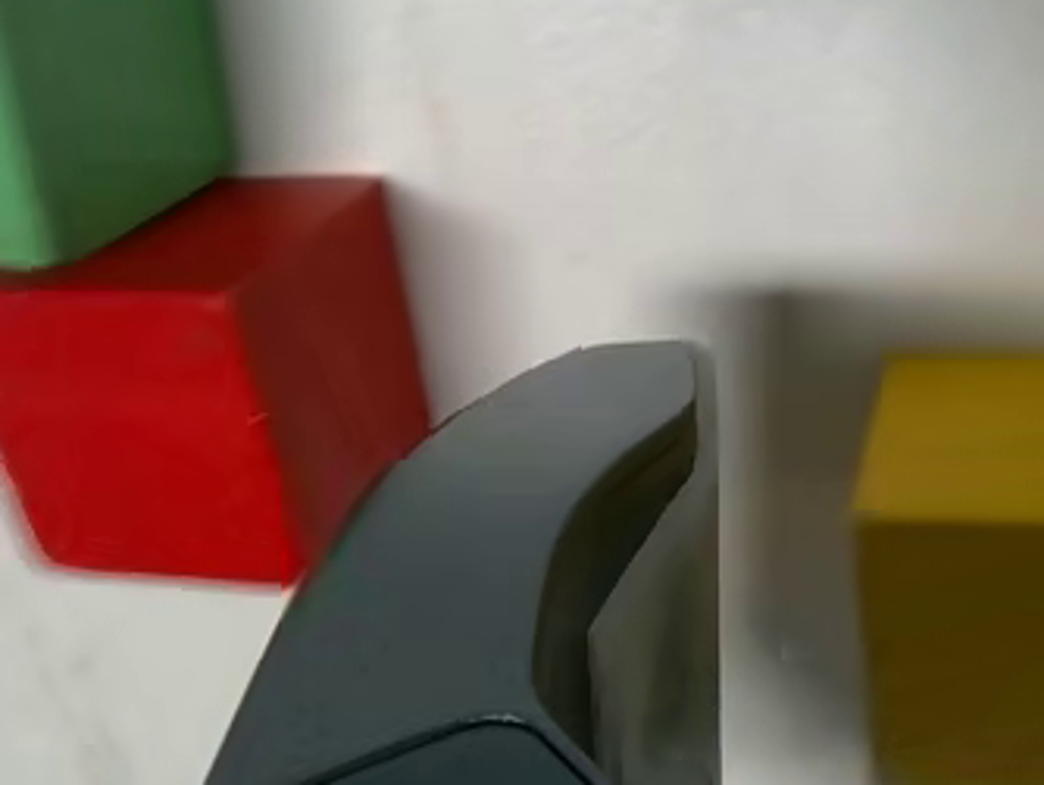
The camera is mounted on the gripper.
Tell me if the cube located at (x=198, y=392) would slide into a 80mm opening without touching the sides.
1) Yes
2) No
1
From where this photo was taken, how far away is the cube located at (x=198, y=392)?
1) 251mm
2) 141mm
2
